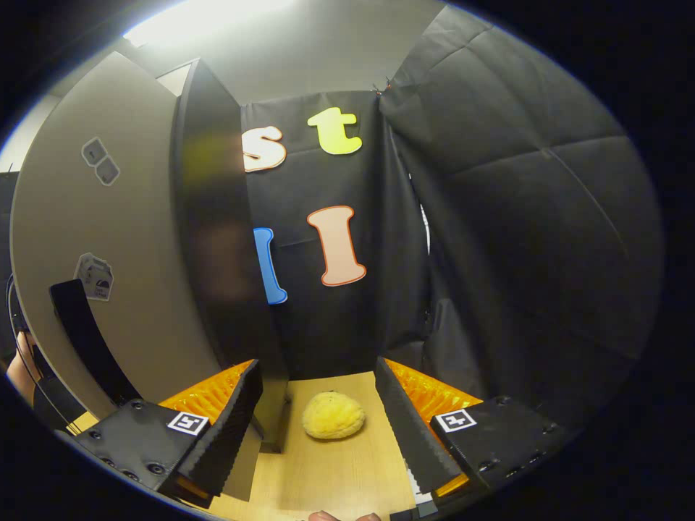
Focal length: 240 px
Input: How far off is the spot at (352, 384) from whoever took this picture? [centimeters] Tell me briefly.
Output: Its depth is about 70.4 centimetres.
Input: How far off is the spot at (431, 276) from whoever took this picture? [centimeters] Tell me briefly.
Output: Its depth is about 82.2 centimetres.
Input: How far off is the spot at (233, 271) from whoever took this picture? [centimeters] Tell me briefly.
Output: Its depth is about 40.4 centimetres.
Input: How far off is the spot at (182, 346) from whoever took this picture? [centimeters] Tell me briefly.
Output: Its depth is about 22.3 centimetres.
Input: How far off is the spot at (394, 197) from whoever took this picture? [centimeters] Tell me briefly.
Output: Its depth is about 83.7 centimetres.
